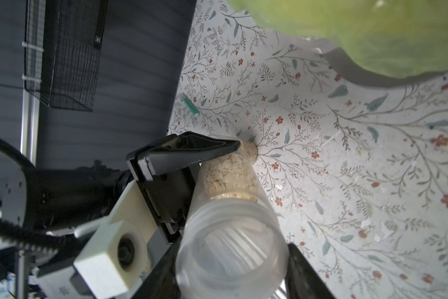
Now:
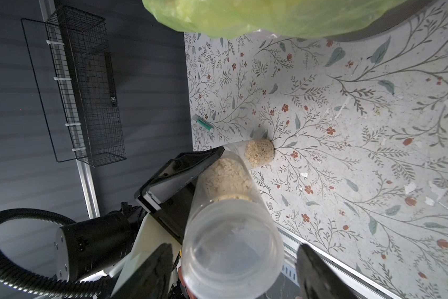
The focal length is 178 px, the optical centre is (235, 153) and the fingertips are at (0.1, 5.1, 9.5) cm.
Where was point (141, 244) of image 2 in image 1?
[122, 212]
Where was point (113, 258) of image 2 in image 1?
[76, 219]
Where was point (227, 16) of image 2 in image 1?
[316, 13]
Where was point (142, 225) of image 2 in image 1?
[125, 191]
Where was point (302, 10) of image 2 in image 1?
[373, 39]
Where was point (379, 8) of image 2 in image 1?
[421, 67]
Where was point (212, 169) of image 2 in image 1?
[220, 159]
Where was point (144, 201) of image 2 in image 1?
[136, 166]
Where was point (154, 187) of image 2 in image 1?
[154, 156]
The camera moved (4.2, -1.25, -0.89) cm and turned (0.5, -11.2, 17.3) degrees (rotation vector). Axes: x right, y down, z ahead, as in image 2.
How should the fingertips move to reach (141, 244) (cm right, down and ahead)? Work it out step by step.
In image 1: (122, 212)
Lens distortion: small
Without the rotation = (122, 212) rotated by (-0.5, 11.2, -17.3) degrees = (185, 232)
Disparity in x = 185 - 141 = 44 px
Pixels from centre = 185 - 235 = -50 px
Depth = (focal length · move right - pixels from centre · move ahead) / disparity = (178 · 4.2 - (-50) · (-0.89)) / 44 = (747.6 - 44.5) / 44 = 703.1 / 44 = 16.0 cm
Right of the camera ≈ -8.5 cm
Down from the camera ≈ 7.7 cm
From the fingertips = (right, down, depth) - fingertips = (-8.5, 7.7, 16.0) - (0.1, 5.1, 9.5) = (-8.6, 2.6, 6.5) cm
Would the fingertips close on that exact spot? no
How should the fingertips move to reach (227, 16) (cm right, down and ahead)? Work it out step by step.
In image 1: (316, 13)
Lens distortion: small
Without the rotation = (316, 13) rotated by (-0.5, 11.2, -17.3) degrees = (309, -22)
Disparity in x = 309 - 227 = 82 px
Pixels from centre = 309 - 235 = 74 px
Depth = (focal length · move right - pixels from centre · move ahead) / disparity = (178 · 4.2 - 74 · (-0.89)) / 82 = (747.6 - (-65.86)) / 82 = 813.46 / 82 = 9.9 cm
Right of the camera ≈ -0.4 cm
Down from the camera ≈ -7.1 cm
From the fingertips = (right, down, depth) - fingertips = (-0.4, -7.1, 9.9) - (0.1, 5.1, 9.5) = (-0.5, -12.2, 0.4) cm
Would the fingertips close on that exact spot? no
